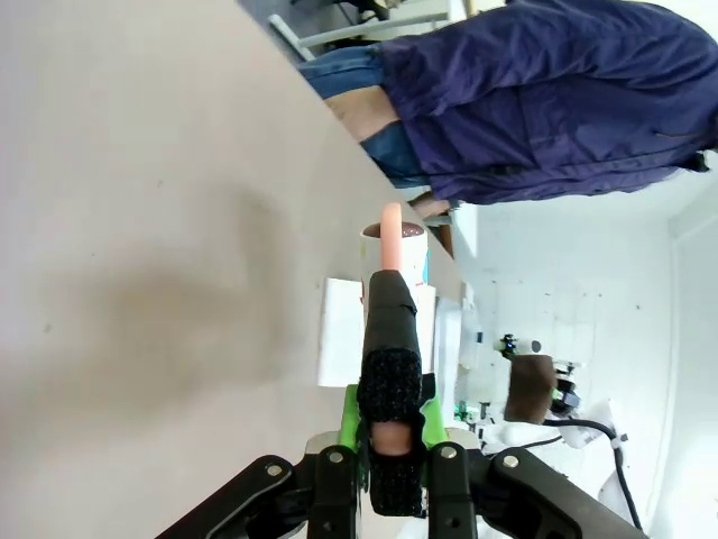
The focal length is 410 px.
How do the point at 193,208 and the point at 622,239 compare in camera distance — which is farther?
the point at 622,239

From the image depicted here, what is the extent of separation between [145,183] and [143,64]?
0.214ft

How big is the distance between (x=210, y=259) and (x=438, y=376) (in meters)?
0.763

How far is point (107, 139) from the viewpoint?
161mm

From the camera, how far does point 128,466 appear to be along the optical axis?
0.172 meters

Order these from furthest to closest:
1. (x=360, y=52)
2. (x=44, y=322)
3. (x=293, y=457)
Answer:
(x=360, y=52) > (x=293, y=457) > (x=44, y=322)

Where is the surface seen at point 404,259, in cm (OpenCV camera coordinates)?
(2.5, -0.9, 22.1)

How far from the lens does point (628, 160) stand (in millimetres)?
568

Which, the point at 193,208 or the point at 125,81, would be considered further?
the point at 193,208

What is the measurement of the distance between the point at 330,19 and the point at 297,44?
563 mm

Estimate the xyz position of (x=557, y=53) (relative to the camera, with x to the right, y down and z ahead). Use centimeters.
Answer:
(28.3, -31.7, 47.3)

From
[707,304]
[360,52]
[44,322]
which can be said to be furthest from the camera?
[707,304]

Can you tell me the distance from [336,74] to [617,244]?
362.2 cm

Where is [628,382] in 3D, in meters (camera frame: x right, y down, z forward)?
(2.441, 0.963, 3.035)

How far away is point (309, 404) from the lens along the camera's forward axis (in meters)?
0.354

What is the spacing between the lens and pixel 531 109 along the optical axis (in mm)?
558

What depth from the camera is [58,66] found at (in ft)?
0.418

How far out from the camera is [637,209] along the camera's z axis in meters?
3.003

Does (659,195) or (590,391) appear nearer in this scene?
(659,195)

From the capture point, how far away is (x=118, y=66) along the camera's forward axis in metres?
0.159

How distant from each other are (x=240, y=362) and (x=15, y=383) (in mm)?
158

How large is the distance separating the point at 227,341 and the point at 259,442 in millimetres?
89

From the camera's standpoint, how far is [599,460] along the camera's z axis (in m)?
3.045
